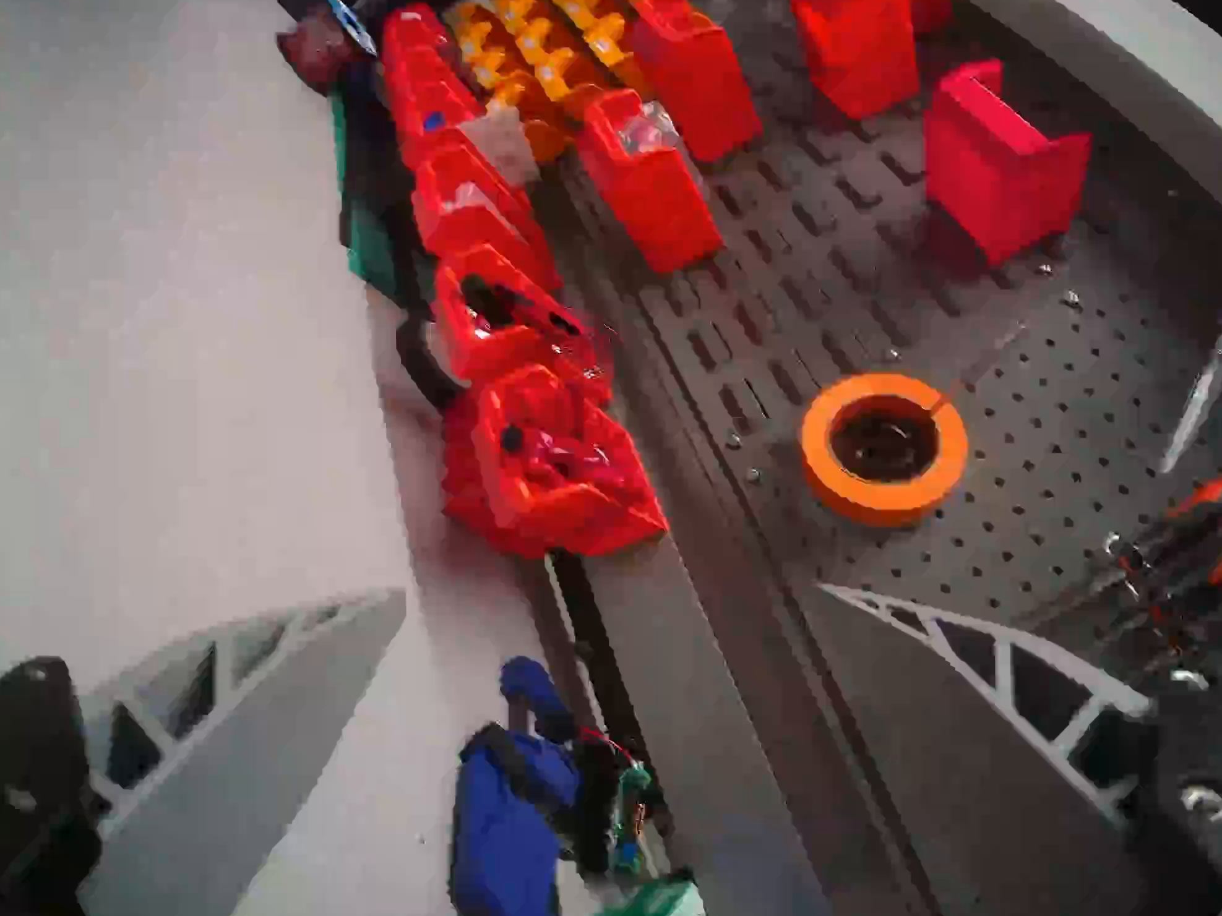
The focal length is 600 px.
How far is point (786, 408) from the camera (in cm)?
52.8
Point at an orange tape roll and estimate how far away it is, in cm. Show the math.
Position in the image: (885, 444)
Edge pixels: (801, 449), (968, 449)
Apparent size = 968 - 801 = 167 px
Real size ≈ 11.9 cm
Depth = focal length × real size / apparent size = 600 × 11.9 / 167 = 42.8 cm
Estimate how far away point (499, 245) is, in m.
0.560
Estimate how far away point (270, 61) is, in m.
0.620
